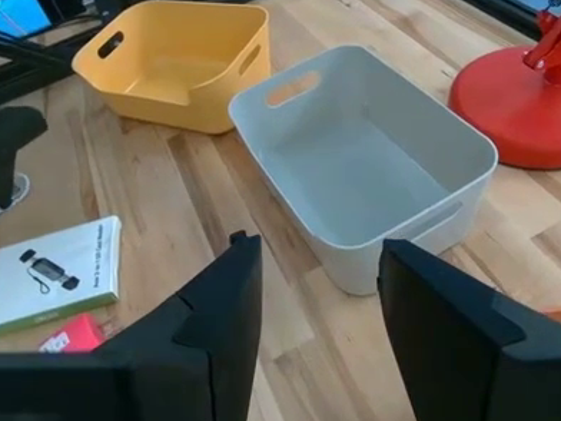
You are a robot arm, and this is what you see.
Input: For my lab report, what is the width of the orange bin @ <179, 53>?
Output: Something like 21.9 centimetres.
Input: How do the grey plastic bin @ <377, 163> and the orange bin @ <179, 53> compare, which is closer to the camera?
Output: The closer one is the grey plastic bin.
